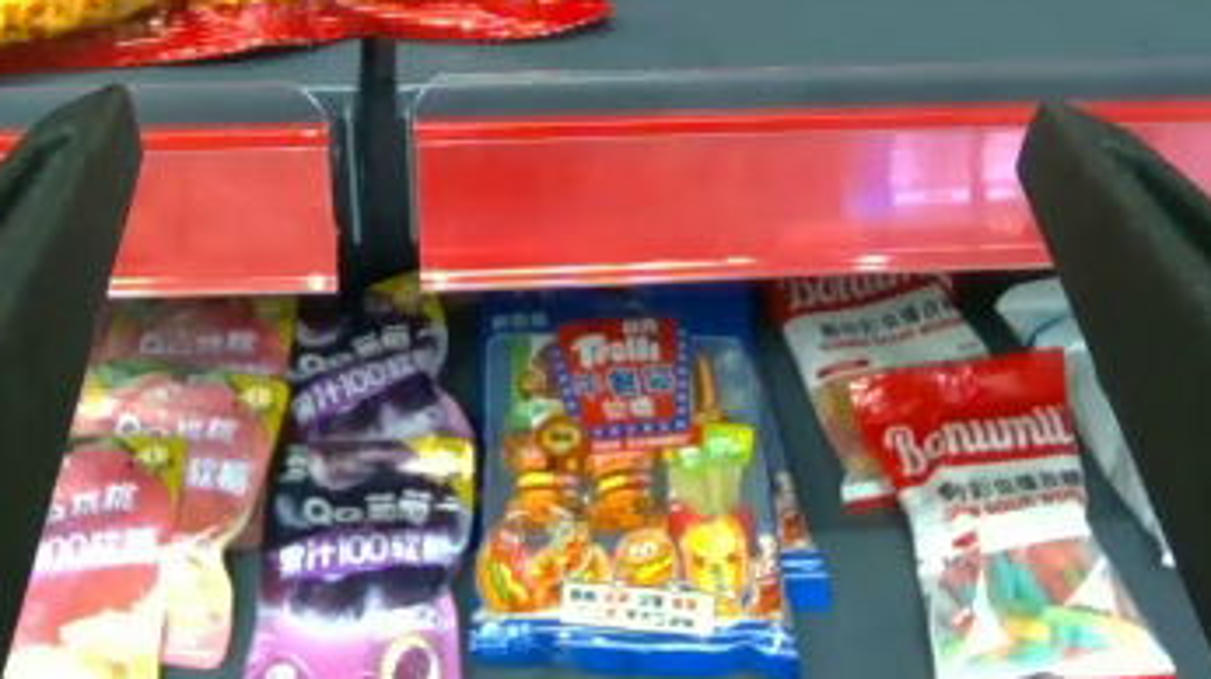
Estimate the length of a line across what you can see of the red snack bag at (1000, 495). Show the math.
Actual size: about 16.9 cm
Endpoints: (960, 363), (1055, 675)
Apparent size = sqrt((1055 - 960)^2 + (675 - 363)^2) = 326 px
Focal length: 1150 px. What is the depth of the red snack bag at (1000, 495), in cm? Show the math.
Depth = focal length * actual size / apparent size = 1150 * 16.9 / 326 = 59.6 cm
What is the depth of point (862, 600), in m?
0.611
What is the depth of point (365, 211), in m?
0.269
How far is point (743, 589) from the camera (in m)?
0.590
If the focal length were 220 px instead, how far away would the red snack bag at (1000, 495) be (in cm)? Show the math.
Depth = focal length * actual size / apparent size = 220 * 16.9 / 326 = 11.4 cm
